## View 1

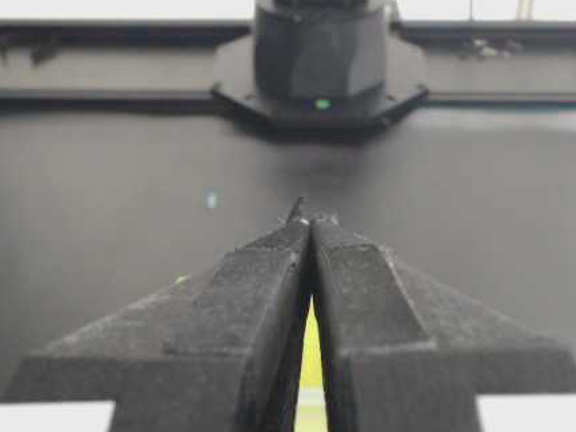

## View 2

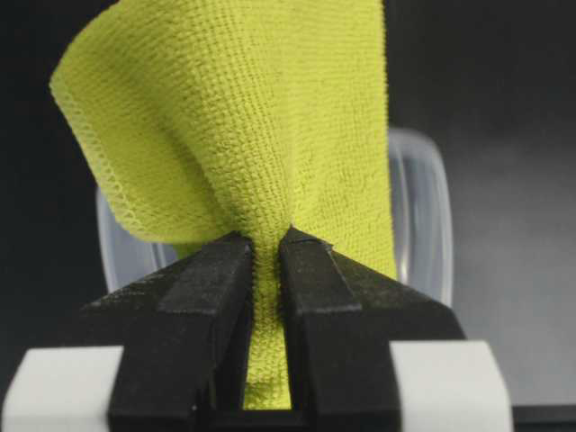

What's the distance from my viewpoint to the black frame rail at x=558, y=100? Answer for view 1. around 0.787 meters
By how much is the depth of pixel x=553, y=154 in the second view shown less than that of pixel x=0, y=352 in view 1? 0.116 meters
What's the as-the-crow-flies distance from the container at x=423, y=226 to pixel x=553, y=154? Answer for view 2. around 0.108 meters
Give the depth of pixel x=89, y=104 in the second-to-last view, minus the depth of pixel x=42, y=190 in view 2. 0.417 meters
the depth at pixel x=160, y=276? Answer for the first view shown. around 0.575 meters
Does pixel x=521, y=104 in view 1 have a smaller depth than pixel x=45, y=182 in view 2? no
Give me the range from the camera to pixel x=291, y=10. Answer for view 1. around 0.693 meters
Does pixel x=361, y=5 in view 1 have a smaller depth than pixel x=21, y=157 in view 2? no
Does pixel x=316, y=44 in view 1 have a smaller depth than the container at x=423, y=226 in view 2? no
